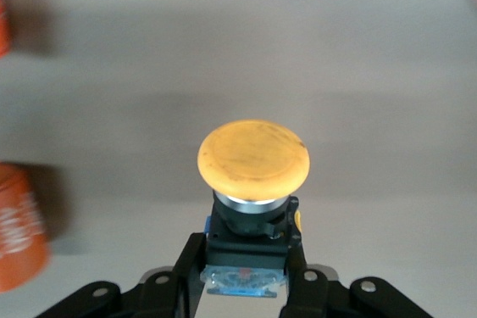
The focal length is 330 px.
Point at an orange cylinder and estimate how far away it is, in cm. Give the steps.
Location: (19, 241)
Edge pixels: (21, 170), (21, 284)
Apparent span = 284 − 170 = 114 px
True span ≈ 8.3 cm
Depth = focal length × true span / apparent span = 330 × 8.3 / 114 = 24.0 cm
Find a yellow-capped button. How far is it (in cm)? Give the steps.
Location: (251, 160)
Edge pixels: (197, 160), (308, 160)
Apparent span = 308 − 197 = 111 px
True span ≈ 3.8 cm
Depth = focal length × true span / apparent span = 330 × 3.8 / 111 = 11.3 cm
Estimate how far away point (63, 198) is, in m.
0.245
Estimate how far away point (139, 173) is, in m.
0.235
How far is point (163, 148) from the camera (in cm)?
22.7
